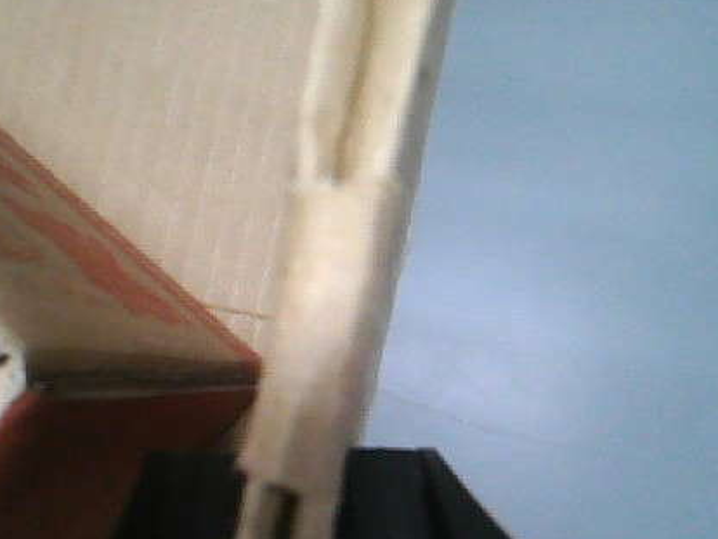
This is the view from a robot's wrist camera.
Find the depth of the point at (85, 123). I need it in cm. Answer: 26.2 centimeters
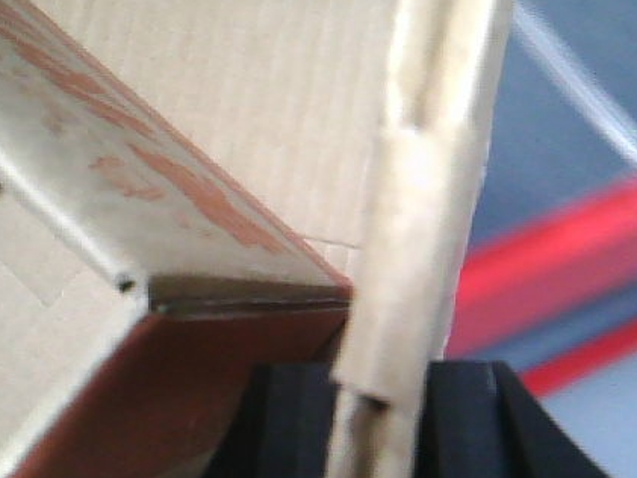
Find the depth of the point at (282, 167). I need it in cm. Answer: 26.0 centimeters
